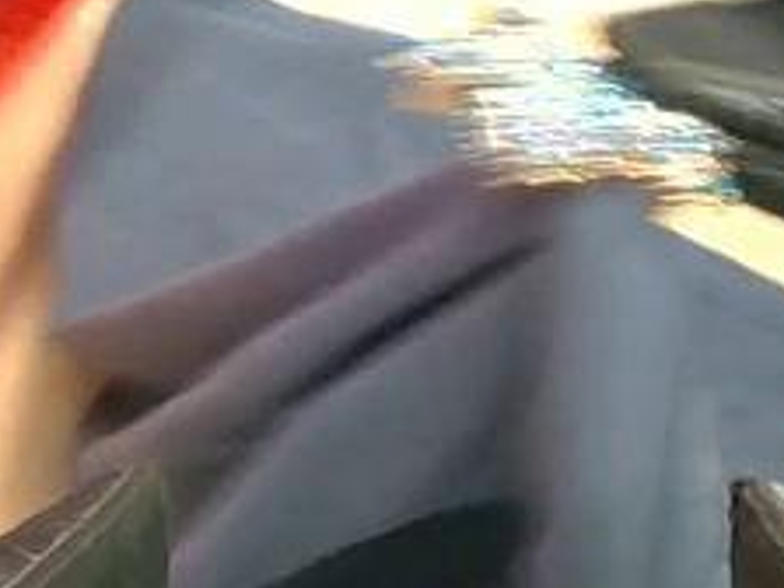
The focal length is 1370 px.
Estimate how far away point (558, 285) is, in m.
0.156
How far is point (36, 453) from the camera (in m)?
0.435
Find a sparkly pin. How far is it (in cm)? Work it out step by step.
Location: (540, 106)
Endpoints: (421, 43), (689, 202)
Apparent size = √((689 - 421)² + (202 - 43)²) = 312 px
Real size ≈ 3.8 cm
Depth = focal length × real size / apparent size = 1370 × 3.8 / 312 = 16.7 cm
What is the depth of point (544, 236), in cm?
15.9
